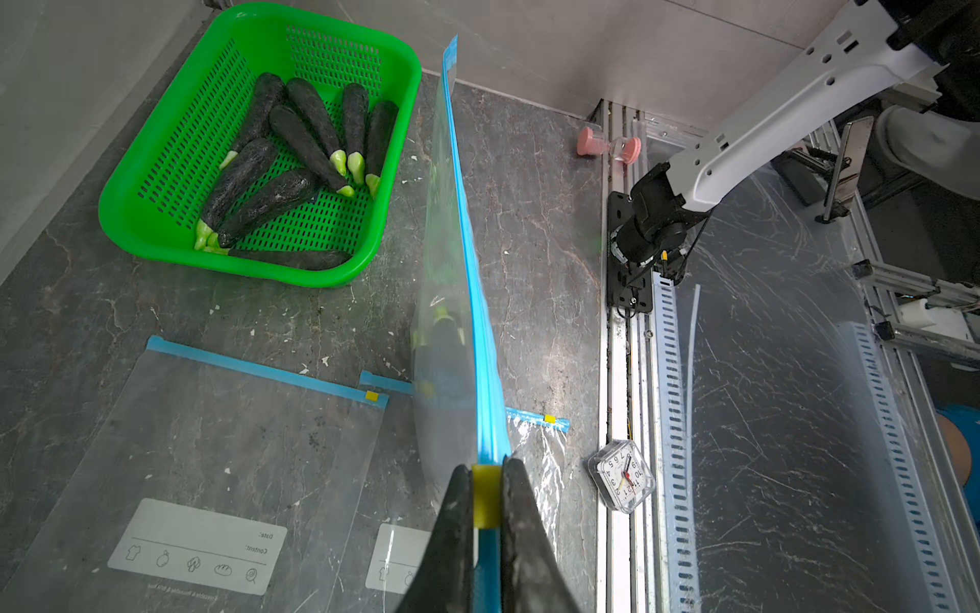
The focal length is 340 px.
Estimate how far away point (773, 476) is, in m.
0.463
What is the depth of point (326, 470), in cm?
36.9
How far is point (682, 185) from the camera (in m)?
0.389
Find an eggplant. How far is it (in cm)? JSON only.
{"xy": [249, 164], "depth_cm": 44.3}
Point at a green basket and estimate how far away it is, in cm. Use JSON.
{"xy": [260, 39], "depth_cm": 48.4}
